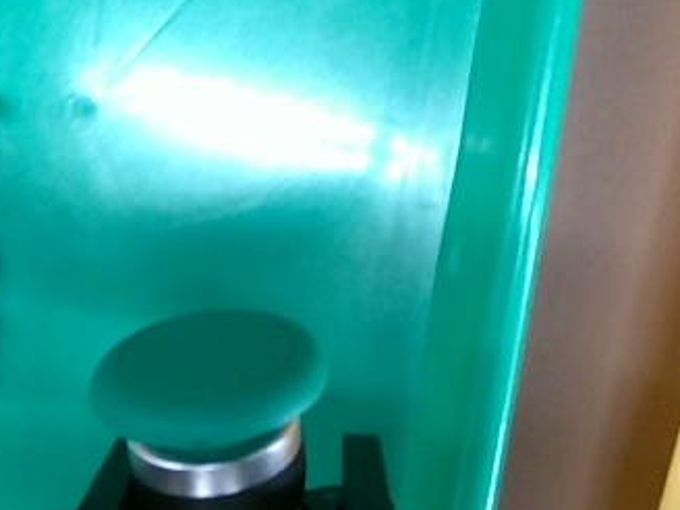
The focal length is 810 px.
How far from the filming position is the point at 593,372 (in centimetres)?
23.5

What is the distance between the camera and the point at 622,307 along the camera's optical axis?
234mm

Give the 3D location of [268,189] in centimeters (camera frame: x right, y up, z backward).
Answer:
(-2.0, 1.8, -22.3)

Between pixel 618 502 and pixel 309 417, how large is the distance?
0.09 m

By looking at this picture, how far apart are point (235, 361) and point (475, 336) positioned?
0.09 metres

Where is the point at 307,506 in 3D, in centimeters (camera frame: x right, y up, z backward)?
(-0.6, -4.5, -14.8)

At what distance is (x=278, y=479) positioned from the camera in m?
0.13

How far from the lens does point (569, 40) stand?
0.20 m

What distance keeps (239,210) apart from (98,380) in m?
0.09

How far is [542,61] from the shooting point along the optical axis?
0.21 metres

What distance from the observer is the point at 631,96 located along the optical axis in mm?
229

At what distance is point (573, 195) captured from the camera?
0.755ft

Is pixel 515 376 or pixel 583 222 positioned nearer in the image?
pixel 515 376

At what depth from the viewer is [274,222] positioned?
0.22 metres

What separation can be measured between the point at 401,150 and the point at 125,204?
0.08 metres

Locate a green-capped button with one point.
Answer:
(210,386)
